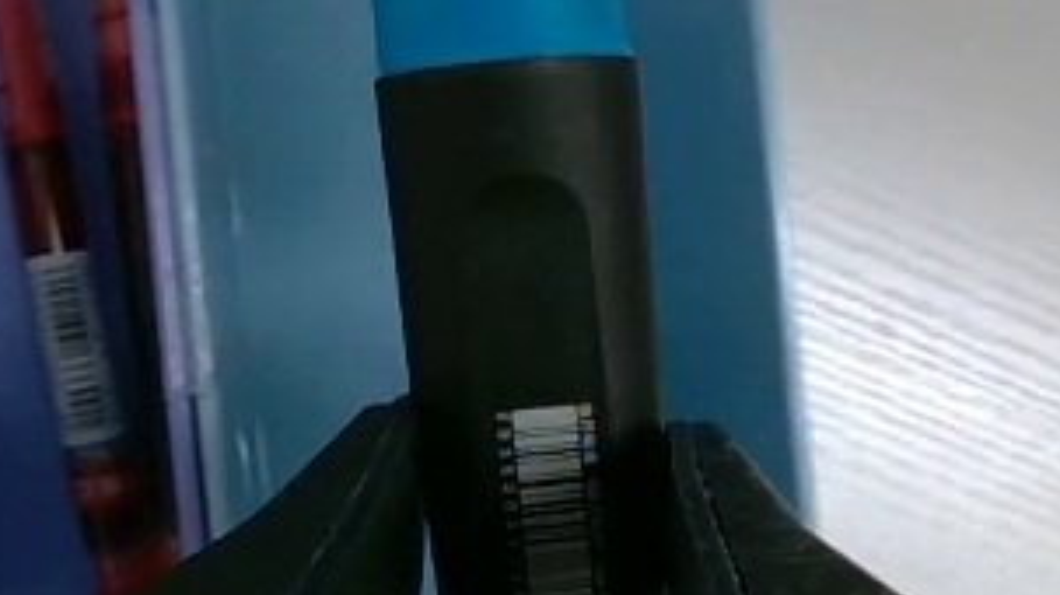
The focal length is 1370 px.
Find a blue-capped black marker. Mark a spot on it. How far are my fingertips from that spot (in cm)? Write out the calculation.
Where the fingertips would meet: pixel (547, 442), depth ≈ 14.9 cm
Blue-capped black marker: pixel (509, 78), depth ≈ 12.8 cm
Ahead = object depth − fingertip depth = 12.8 − 14.9 = -2.1 cm
Right of the fingertips ≈ -0.3 cm
Down from the fingertips ≈ -3.6 cm
Distance = √(ahead² + right² + down²) = √((-2.1)² + (-0.3)² + (-3.6)²) = 4.2 cm
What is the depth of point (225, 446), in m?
0.16
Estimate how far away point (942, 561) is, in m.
0.26
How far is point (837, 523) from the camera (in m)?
0.25
